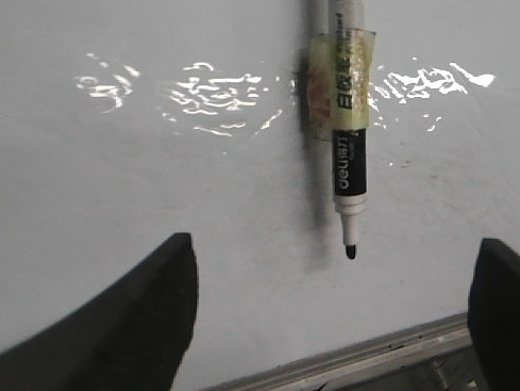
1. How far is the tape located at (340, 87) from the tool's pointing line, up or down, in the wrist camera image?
1.1 cm up
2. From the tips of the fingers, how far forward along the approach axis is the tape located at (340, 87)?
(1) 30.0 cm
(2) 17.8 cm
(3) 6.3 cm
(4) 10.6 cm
4
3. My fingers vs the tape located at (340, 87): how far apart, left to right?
0.3 cm right
